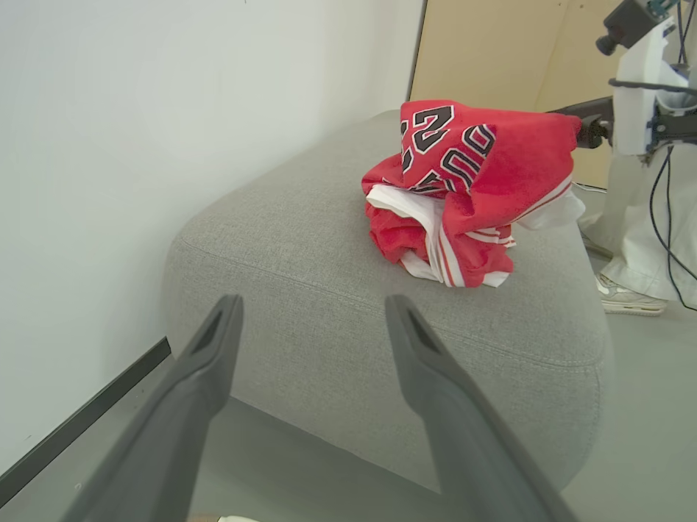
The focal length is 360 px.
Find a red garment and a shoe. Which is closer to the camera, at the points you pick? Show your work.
Red garment: pixel (483, 159), depth ≈ 30.6 cm
Shoe: pixel (624, 302), depth ≈ 84.9 cm
Compare the depths: 30.6 < 84.9
Answer: red garment
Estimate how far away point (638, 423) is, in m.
0.605
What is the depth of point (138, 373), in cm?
62.4
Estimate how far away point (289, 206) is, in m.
0.471
